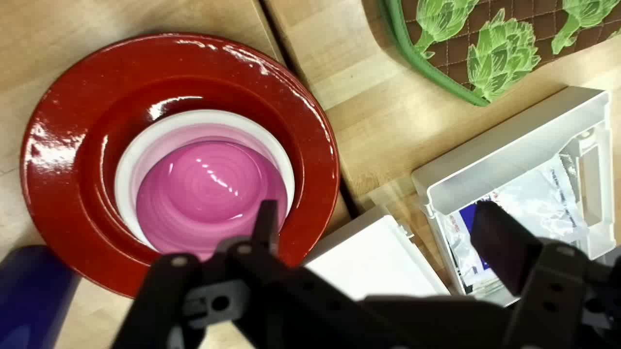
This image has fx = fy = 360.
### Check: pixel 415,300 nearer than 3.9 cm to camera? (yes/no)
No.

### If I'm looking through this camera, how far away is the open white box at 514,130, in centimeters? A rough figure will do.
Around 35 cm.

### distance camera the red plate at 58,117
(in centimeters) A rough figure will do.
Around 26 cm.

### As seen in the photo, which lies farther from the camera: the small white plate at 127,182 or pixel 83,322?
Pixel 83,322.

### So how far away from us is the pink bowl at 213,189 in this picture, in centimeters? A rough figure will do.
Around 33 cm.

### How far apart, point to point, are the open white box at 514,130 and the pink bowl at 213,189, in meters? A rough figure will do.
Around 0.30 m.

